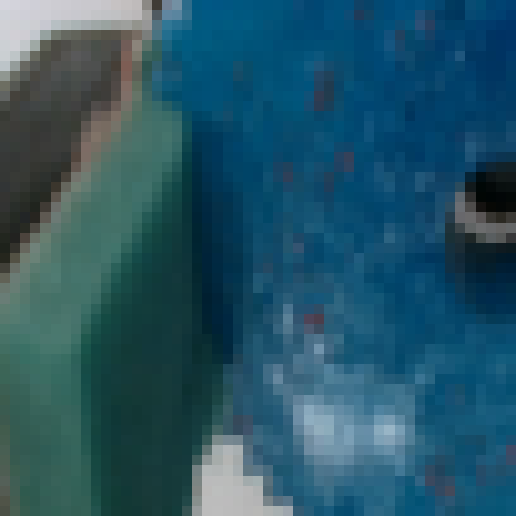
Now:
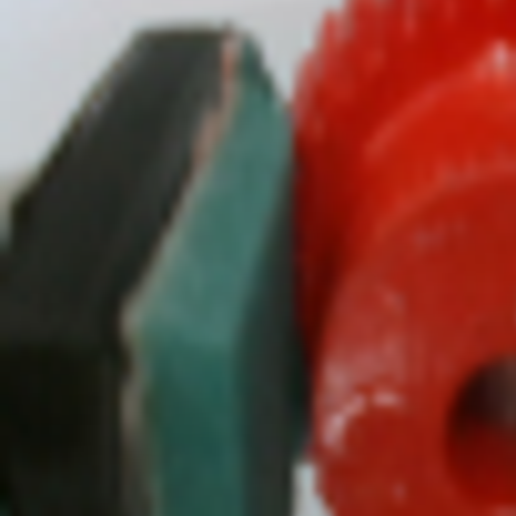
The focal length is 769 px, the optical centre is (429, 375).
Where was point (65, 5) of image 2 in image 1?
out of view
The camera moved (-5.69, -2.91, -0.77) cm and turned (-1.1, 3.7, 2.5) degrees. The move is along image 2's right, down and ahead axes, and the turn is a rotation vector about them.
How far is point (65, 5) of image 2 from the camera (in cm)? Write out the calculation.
In image 1: out of view, so can't triangulate
Depth ~ 24.8 cm
